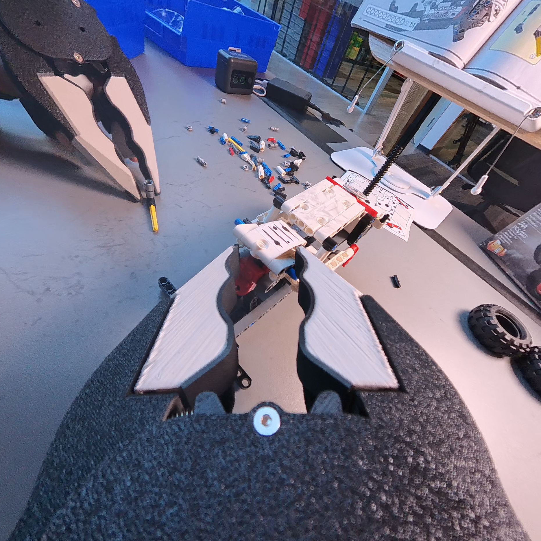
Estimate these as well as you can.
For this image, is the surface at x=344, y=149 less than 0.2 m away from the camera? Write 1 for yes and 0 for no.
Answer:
0
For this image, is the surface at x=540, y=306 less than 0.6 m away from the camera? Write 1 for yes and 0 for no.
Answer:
1
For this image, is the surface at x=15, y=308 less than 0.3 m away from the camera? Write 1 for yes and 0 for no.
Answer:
1
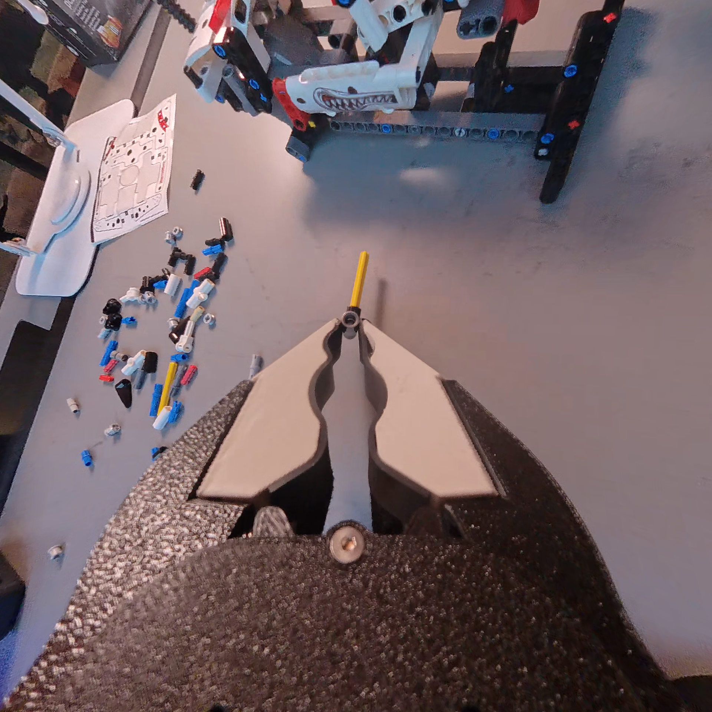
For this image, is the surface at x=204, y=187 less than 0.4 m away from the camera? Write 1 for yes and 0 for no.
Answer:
1
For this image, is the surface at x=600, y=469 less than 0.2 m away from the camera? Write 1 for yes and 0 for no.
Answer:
1
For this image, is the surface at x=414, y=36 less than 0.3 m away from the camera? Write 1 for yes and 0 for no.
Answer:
1
